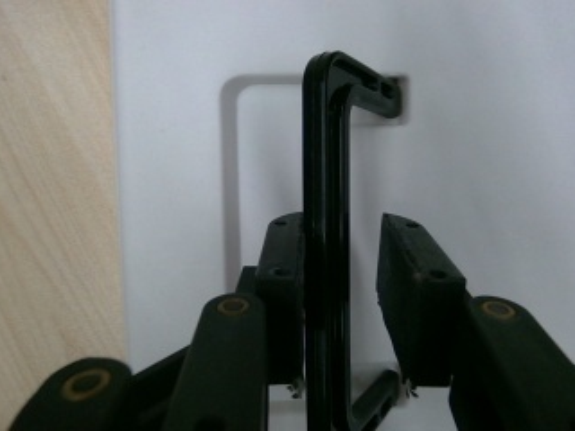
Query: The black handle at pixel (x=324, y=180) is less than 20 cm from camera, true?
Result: Yes
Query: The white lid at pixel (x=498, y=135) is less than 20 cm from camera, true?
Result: Yes
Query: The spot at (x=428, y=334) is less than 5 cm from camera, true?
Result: No
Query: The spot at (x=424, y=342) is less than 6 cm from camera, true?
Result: No
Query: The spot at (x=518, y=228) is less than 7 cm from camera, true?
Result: No
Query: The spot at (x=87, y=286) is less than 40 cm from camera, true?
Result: Yes
